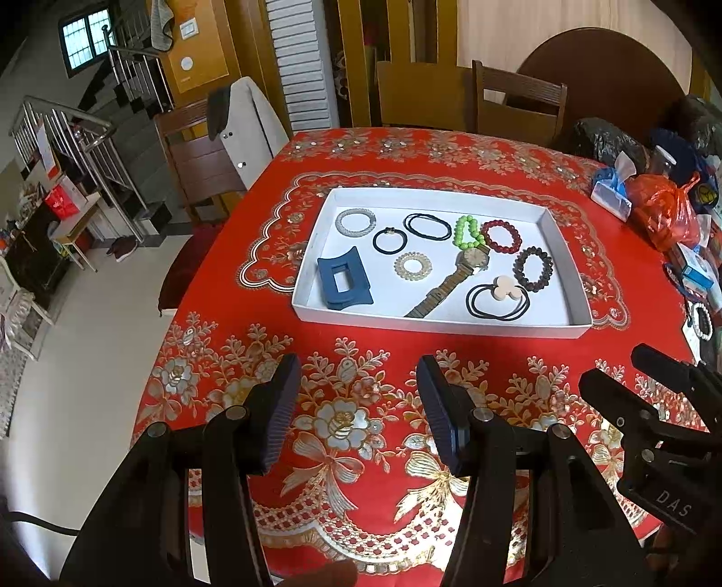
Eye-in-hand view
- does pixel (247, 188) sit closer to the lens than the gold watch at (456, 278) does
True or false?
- False.
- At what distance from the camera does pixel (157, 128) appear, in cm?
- 68.6 cm.
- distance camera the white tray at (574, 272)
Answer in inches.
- 10.8 in.
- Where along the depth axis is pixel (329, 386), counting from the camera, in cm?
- 25.9 cm.
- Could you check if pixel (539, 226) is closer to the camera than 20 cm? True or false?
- False.
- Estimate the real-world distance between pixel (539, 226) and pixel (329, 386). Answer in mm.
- 384 mm.
